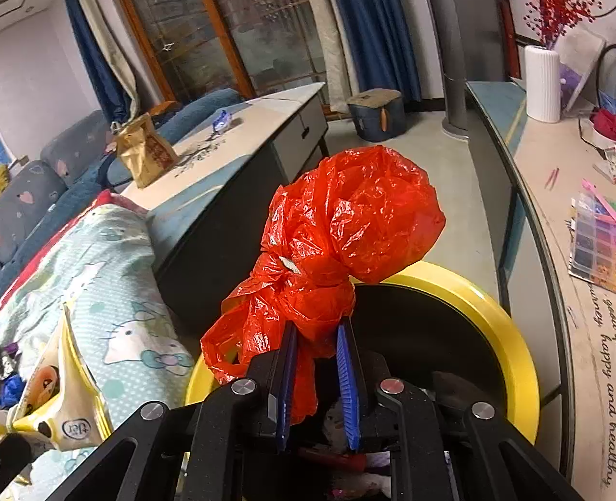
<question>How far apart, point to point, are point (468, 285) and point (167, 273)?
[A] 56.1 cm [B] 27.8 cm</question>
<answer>A</answer>
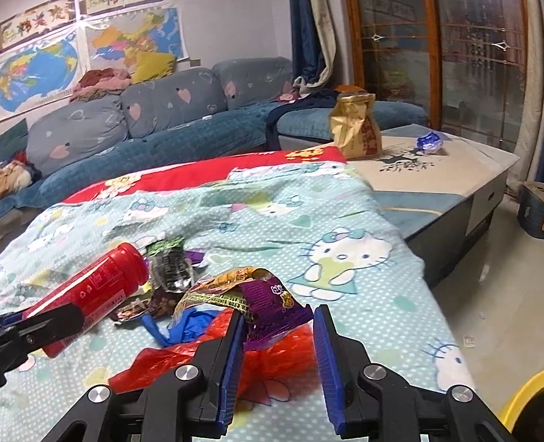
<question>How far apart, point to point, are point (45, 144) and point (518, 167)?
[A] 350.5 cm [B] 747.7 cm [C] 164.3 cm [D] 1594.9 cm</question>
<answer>A</answer>
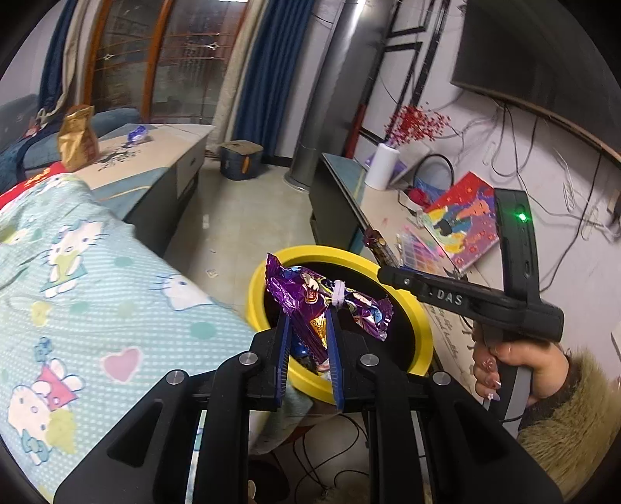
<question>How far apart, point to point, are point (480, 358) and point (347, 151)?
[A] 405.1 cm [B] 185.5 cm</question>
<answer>B</answer>
